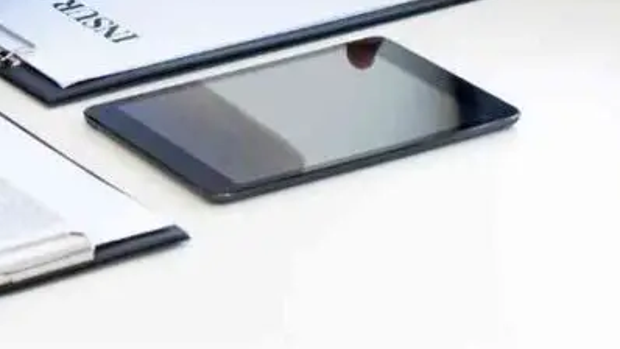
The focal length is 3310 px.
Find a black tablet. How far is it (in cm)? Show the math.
Location: (302, 117)
Opposite edges: (89, 120), (510, 105)
Span in pixels = √((510 - 89)² + (120 - 105)²) = 421 px
Physical span ≈ 21.0 cm
Distance = focal length × physical span / span in pixels = 3310 × 21.0 / 421 = 165.1 cm
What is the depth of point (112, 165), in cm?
161.2
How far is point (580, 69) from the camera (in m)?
1.73
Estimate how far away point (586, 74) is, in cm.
172.2
